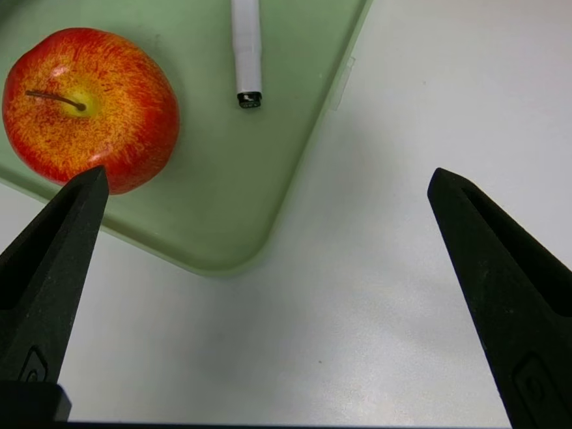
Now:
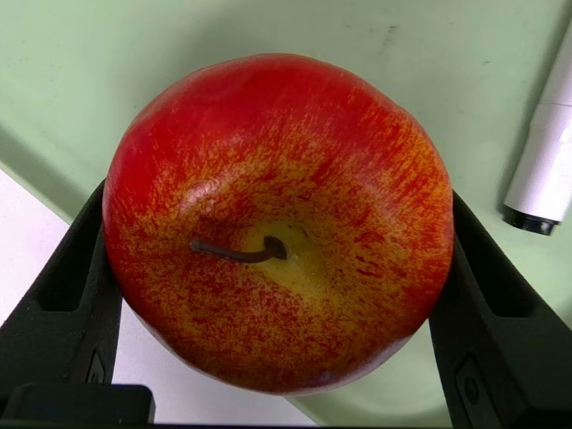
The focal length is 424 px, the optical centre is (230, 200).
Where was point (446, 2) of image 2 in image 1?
[178, 16]
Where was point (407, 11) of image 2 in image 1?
[162, 25]
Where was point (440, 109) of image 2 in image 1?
[193, 64]
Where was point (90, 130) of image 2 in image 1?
hidden
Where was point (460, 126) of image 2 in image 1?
[206, 69]
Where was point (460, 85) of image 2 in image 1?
[198, 50]
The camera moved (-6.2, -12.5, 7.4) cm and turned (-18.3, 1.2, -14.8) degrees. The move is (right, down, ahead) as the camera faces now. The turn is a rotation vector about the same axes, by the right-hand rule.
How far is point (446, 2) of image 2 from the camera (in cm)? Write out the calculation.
Match in image 1: (178, 16)
Lens distortion: small
Without the rotation = (178, 16) rotated by (18.3, -1.2, 14.8) degrees = (236, -189)
Parallax in x = 236 − 446 = -210 px
Pixels from centre = 236 − 230 = 6 px
Depth = (focal length × move right − pixels from centre × move ahead) / parallax = (424 × (-6.2) − 6 × 7.4) / (-210) = (-2628.8 − 44.4) / (-210) = -2673.2 / (-210) = 12.7 cm
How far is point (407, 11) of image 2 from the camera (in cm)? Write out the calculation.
Match in image 1: (162, 25)
Lens distortion: small
Without the rotation = (162, 25) rotated by (18.3, -1.2, 14.8) degrees = (214, -182)
Parallax in x = 214 − 407 = -193 px
Pixels from centre = 214 − 230 = -16 px
Depth = (focal length × move right − pixels from centre × move ahead) / parallax = (424 × (-6.2) − (-16) × 7.4) / (-193) = (-2628.8 − (-118.4)) / (-193) = -2510.4 / (-193) = 13.0 cm
